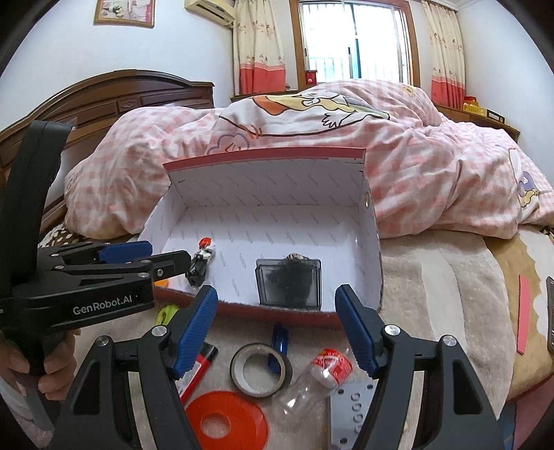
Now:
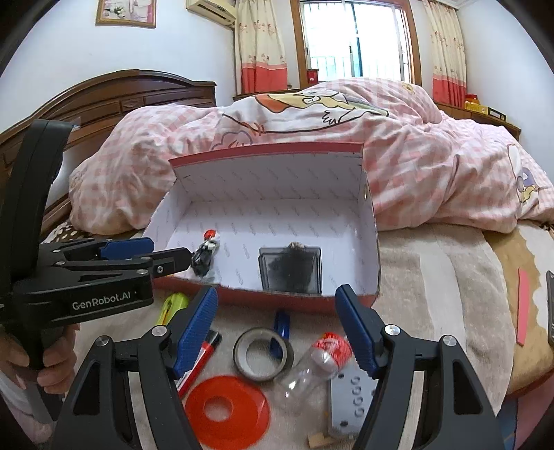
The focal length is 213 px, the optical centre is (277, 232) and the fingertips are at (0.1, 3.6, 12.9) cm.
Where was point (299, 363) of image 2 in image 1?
[298, 379]
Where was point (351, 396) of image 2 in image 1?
[351, 413]
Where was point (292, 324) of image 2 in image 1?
[291, 338]
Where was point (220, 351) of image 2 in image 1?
[217, 366]
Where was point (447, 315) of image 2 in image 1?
[449, 327]
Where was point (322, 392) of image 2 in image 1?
[321, 408]
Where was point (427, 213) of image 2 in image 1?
[429, 220]
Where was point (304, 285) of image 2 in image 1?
[302, 298]
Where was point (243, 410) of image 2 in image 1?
[241, 427]
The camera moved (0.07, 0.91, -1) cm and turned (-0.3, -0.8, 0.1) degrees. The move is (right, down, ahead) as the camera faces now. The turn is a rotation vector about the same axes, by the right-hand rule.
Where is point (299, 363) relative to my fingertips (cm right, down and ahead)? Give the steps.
Match in image 1: (298, 379)
Lens distortion: too large to triangulate
Depth: about 13.9 cm
Right of the camera: about 1.7 cm
Down from the camera: about 9.9 cm
Offset = (right, down, depth) - fingertips = (1.7, 9.9, 13.9) - (0.1, 3.6, 12.9) = (1.6, 6.3, 1.0) cm
Between the fingers? no
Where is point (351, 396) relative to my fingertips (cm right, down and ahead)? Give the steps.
Match in image 1: (351, 413)
Lens distortion: too large to triangulate
Depth: about 11.4 cm
Right of the camera: about 5.4 cm
Down from the camera: about 12.0 cm
Offset = (right, down, depth) - fingertips = (5.4, 12.0, 11.4) - (0.1, 3.6, 12.9) = (5.3, 8.4, -1.5) cm
Between the fingers? no
